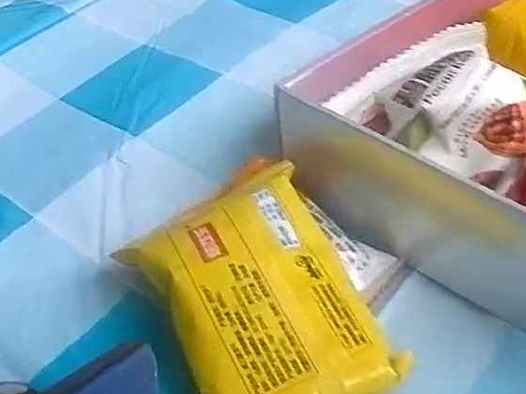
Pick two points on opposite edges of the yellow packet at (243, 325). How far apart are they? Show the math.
Actual span: about 5.2 cm
Opposite edges: (185, 362), (343, 264)
Span in the image = sqrt((343 - 185)^2 + (362 - 264)^2) = 186 px
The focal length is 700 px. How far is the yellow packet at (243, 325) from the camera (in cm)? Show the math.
Distance = focal length * actual span / span in the image = 700 * 5.2 / 186 = 19.6 cm
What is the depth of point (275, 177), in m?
0.22
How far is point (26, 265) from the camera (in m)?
0.22
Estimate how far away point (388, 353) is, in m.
0.19
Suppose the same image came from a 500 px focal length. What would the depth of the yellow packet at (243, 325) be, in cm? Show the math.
Distance = focal length * actual span / span in the image = 500 * 5.2 / 186 = 14.0 cm
